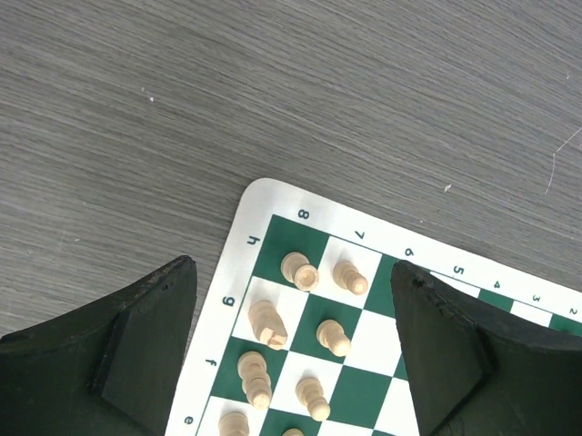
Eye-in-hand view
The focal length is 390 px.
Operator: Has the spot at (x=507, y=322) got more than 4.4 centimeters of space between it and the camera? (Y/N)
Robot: Y
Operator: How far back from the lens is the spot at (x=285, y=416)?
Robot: 23.8 centimeters
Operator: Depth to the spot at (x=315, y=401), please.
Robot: 22.5 centimeters
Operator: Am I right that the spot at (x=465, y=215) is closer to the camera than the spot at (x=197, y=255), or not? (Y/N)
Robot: N
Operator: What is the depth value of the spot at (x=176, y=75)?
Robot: 20.8 centimeters
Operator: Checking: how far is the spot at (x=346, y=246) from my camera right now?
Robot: 23.8 centimeters
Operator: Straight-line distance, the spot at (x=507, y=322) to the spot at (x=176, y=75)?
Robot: 19.1 centimeters
